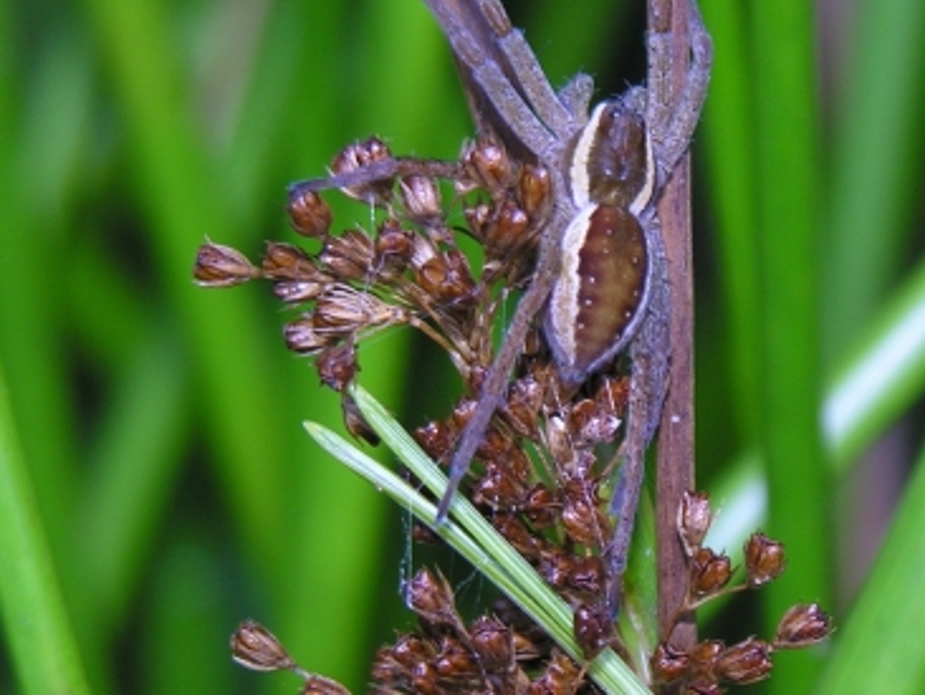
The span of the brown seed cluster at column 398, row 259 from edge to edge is 18mm.
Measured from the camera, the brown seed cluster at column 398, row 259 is 95mm away.
